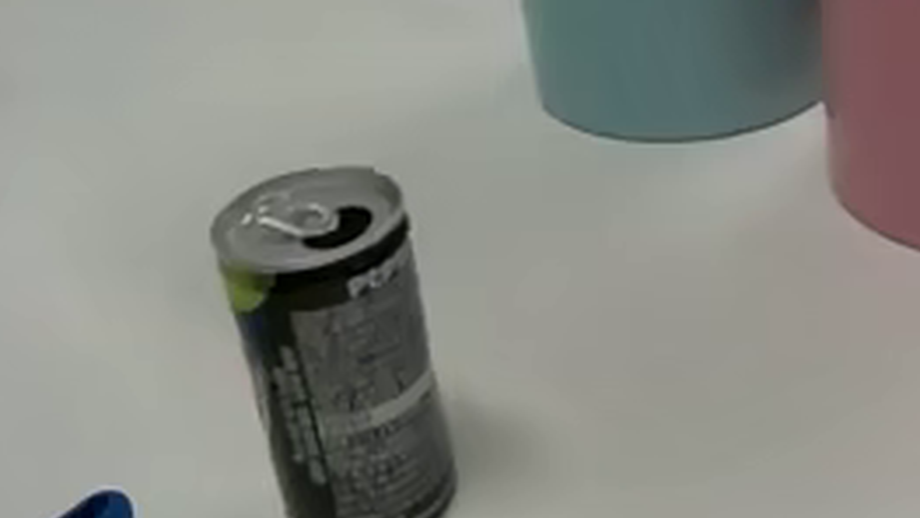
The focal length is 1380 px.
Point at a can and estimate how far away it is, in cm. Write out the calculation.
Pixel: (337, 362)
Edge pixels: (253, 386), (430, 342)
Size in pixels = √((430 − 253)² + (386 − 342)²) = 182 px
True size ≈ 4.9 cm
Distance from the camera = focal length × true size ÷ size in pixels = 1380 × 4.9 ÷ 182 = 37.2 cm
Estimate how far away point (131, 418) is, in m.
0.469
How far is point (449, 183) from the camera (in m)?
0.597
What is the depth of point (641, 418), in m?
0.447
